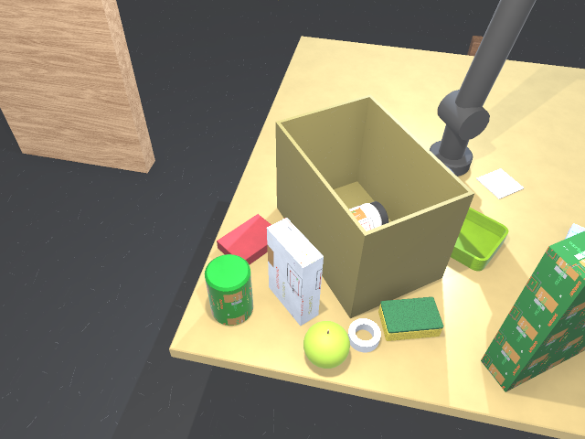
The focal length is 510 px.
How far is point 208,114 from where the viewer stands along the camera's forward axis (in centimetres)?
265.4

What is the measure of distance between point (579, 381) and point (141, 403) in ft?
4.170

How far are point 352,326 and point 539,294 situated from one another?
1.000 feet

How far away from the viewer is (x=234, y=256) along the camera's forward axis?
2.732 feet

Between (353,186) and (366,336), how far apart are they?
367mm

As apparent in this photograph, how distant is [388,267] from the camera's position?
81.9 cm

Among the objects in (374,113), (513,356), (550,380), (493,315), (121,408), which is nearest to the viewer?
(513,356)

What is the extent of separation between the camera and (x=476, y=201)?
3.552 feet

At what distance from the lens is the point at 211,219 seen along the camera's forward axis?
2143 mm

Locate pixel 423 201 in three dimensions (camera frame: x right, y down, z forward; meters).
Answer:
(0.235, -0.032, 0.907)

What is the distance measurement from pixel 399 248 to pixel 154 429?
113.0cm

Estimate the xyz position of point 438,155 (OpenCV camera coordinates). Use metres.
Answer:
(0.327, -0.144, 1.132)

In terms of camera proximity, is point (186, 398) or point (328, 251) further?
point (186, 398)

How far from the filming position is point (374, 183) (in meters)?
1.051

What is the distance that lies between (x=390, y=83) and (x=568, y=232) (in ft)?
2.023

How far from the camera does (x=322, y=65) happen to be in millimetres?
1454

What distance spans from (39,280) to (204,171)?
0.833m

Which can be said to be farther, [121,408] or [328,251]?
[121,408]

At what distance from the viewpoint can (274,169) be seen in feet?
3.757

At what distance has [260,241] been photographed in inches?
38.09

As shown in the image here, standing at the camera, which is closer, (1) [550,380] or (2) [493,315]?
(1) [550,380]

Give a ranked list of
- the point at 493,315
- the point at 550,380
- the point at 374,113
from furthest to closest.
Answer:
the point at 374,113 → the point at 493,315 → the point at 550,380

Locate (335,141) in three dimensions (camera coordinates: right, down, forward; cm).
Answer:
(8.4, -15.4, 99.8)
